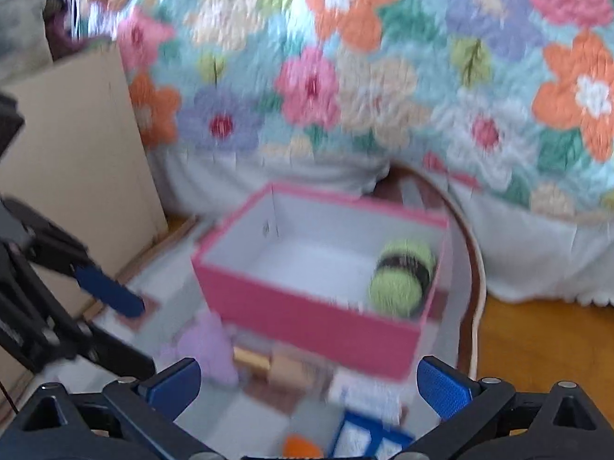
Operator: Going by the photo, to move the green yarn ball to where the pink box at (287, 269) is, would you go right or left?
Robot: Left
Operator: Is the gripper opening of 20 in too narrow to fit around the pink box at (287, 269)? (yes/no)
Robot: No
